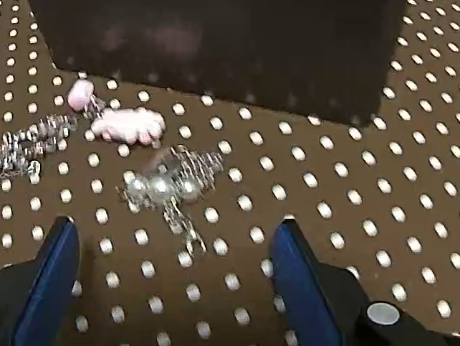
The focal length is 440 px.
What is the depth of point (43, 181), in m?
0.159
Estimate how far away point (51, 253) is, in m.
0.100
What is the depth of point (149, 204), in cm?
14.7
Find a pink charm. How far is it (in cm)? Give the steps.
Pixel: (137, 126)
Edge pixels: (92, 123), (164, 127)
Size in the image = sqrt((164 - 92)^2 + (127 - 123)^2) = 72 px
Real size: about 2.7 cm
Distance from the camera = focal length * real size / size in the image = 440 * 2.7 / 72 = 16.5 cm
